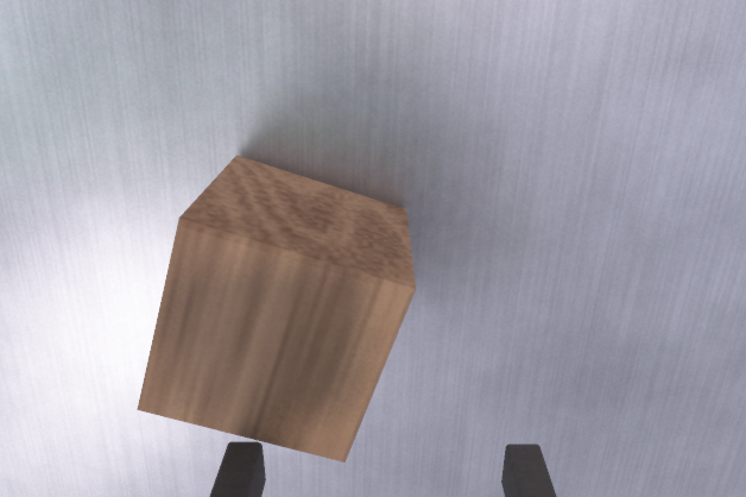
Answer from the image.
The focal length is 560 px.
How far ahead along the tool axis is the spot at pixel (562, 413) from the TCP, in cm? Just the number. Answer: 5.8
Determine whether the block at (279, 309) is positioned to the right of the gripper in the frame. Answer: no
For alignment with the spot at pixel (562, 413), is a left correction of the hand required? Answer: no
